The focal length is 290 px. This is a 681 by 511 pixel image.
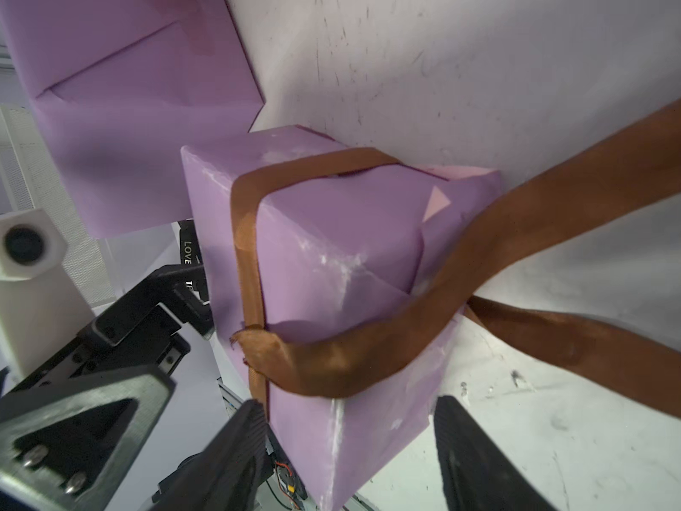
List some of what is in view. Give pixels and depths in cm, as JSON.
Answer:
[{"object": "table", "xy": [624, 273], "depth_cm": 9.1}]

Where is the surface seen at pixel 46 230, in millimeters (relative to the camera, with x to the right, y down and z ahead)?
(-173, -14, 171)

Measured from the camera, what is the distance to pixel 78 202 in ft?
0.82

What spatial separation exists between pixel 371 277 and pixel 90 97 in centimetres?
18.8

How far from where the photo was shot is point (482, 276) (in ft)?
0.36

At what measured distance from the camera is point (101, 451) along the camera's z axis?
14.3 centimetres

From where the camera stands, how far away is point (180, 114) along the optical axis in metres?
0.19

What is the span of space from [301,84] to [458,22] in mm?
108

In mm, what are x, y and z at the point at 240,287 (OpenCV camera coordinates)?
(-44, 13, 127)

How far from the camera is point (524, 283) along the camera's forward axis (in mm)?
115

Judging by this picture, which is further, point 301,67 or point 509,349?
point 301,67

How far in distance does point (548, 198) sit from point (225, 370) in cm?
66.0

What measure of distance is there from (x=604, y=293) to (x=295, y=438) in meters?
0.14

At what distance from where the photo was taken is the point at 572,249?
0.10 meters

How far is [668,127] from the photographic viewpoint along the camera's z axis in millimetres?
74

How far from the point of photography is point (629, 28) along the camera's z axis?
7.6 centimetres

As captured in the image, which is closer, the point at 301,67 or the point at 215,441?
the point at 215,441
